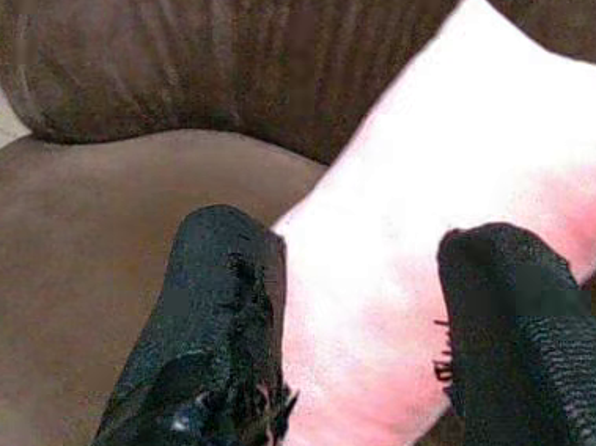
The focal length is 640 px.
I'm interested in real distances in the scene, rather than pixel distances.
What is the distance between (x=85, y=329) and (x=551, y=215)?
436 mm

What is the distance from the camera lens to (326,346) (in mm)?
475

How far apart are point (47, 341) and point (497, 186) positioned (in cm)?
43.6

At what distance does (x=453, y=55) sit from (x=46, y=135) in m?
0.59

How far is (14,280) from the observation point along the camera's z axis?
66.7cm

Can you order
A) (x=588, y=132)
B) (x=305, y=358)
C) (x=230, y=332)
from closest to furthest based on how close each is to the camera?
(x=230, y=332) → (x=588, y=132) → (x=305, y=358)

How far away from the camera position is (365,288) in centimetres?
46.2

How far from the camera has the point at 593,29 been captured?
0.58 meters

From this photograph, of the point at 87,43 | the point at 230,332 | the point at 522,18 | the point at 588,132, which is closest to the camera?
the point at 230,332

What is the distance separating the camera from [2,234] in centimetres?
71.8

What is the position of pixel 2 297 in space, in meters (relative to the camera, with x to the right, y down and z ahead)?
(-0.296, 0.074, 0.653)

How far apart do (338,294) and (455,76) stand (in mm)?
196

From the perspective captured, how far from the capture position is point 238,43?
0.85 m

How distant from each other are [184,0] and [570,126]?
1.909 feet

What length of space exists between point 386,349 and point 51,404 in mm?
312

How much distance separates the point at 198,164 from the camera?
33.23 inches

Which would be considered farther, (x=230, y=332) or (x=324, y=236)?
(x=324, y=236)

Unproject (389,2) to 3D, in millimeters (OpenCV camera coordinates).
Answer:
(109, -261, 738)

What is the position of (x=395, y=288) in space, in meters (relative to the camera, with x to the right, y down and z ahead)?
(0.068, 0.045, 0.446)

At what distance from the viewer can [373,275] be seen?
1.510 ft

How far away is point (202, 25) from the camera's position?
846 millimetres

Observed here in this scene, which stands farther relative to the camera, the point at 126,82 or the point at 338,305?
the point at 126,82

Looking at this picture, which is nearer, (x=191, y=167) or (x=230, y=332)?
(x=230, y=332)
